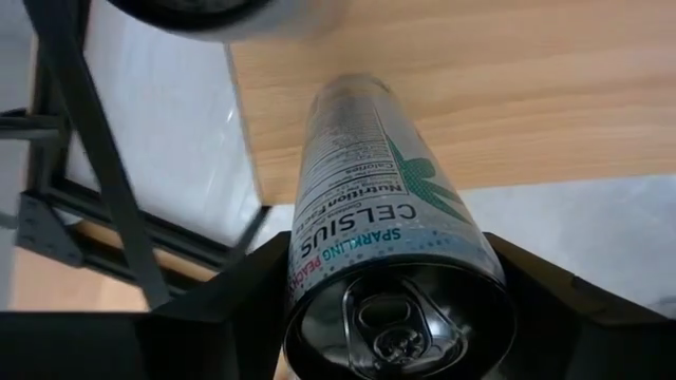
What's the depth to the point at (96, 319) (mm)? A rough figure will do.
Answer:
36 millimeters
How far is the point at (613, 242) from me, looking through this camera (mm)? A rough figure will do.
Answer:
305 millimeters
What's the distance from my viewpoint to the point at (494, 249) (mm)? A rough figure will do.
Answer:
92 millimeters
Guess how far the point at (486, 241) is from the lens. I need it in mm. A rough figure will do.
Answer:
81 millimeters
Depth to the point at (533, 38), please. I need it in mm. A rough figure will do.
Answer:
207 millimeters
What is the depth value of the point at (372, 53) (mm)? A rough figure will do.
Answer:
218 millimeters
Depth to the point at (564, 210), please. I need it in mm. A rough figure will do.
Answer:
296 millimeters
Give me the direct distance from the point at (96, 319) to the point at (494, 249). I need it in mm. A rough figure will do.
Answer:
88 millimeters
